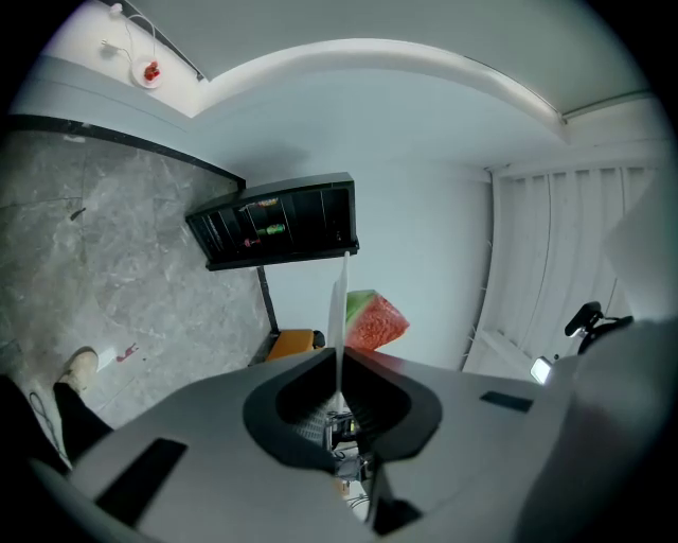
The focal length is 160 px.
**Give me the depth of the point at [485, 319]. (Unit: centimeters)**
About 163.3 centimeters from the camera.

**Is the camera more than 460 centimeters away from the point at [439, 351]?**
no

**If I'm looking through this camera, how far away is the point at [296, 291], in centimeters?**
It's 170.6 centimeters away.

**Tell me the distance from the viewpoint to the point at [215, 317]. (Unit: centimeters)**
Approximately 102.5 centimeters.

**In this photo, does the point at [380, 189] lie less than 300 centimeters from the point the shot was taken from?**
yes

